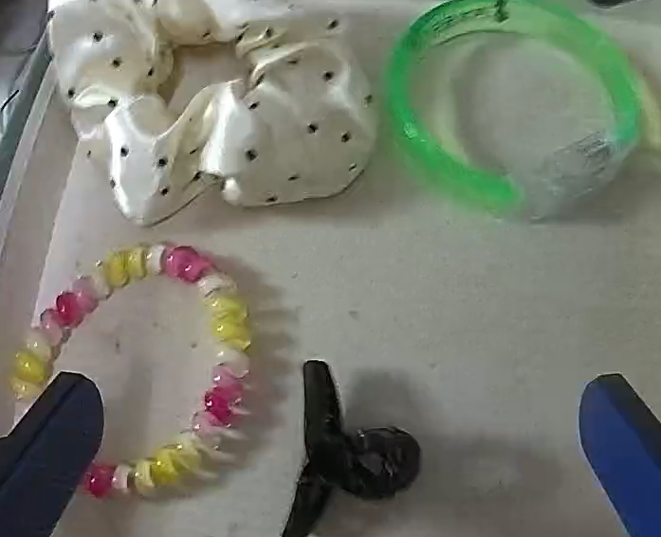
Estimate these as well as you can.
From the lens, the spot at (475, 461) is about 5.4 in away.
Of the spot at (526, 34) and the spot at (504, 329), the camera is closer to the spot at (504, 329).
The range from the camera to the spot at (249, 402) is 5.8 in.
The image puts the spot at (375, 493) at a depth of 5.1 in.
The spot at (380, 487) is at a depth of 5.1 in.
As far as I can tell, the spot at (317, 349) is 5.9 in from the camera.
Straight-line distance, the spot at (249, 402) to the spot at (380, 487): 1.6 in.
